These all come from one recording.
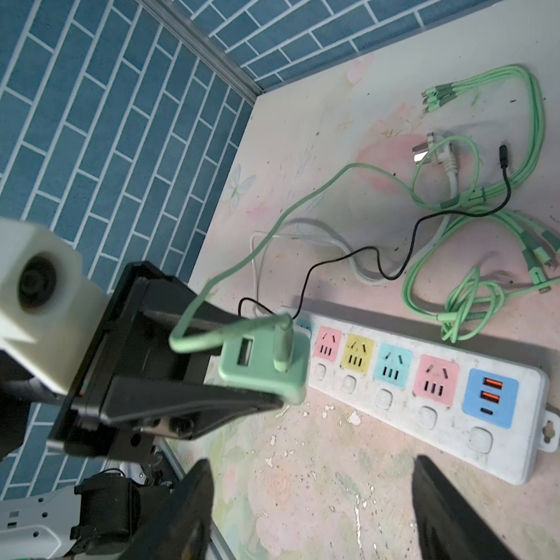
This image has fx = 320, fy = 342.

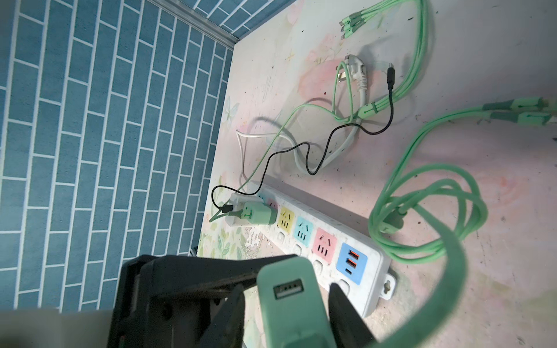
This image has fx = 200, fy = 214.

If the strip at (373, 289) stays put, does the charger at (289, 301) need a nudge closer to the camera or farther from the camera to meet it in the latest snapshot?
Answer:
farther
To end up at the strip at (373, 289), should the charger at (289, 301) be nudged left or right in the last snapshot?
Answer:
right
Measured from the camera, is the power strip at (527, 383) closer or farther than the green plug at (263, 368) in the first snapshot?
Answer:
farther
